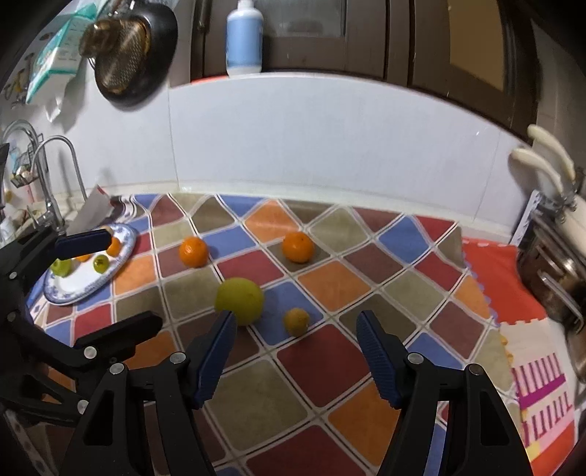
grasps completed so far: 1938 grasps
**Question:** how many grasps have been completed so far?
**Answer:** 1938 grasps have been completed so far.

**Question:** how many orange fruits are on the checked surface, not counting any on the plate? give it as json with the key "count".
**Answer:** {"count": 2}

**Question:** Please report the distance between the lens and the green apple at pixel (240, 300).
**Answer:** 21 centimetres

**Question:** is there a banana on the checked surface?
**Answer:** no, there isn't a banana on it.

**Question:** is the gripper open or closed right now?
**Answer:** it's open

